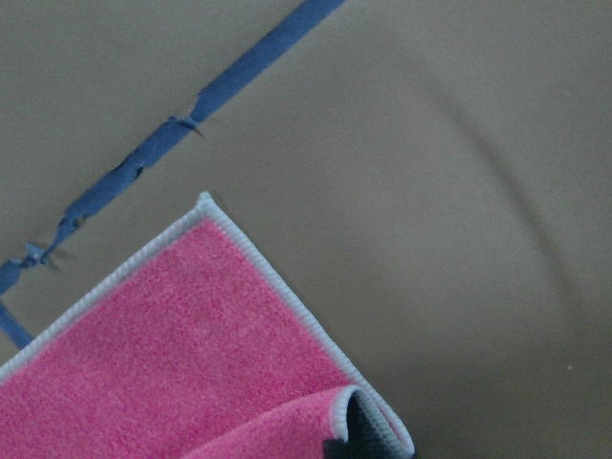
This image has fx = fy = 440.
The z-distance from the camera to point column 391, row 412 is 20 centimeters.
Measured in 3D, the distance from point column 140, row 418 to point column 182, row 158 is 12 centimeters.
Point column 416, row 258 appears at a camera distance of 19 centimeters.
